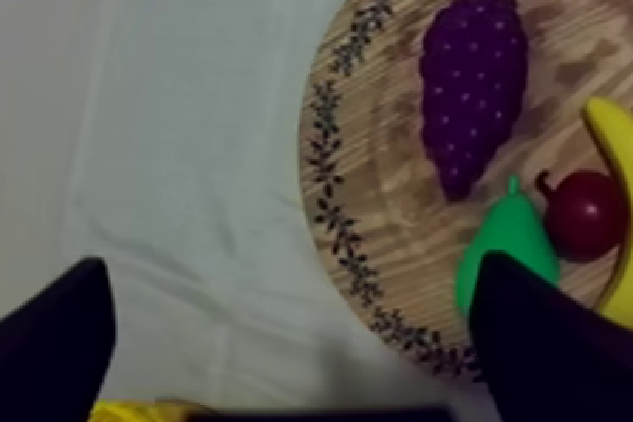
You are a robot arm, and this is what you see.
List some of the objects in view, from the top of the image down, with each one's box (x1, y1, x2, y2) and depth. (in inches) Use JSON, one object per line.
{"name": "red toy cherry", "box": [535, 170, 630, 261], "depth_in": 11.8}
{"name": "green toy pear", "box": [455, 176, 559, 318], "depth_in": 12.6}

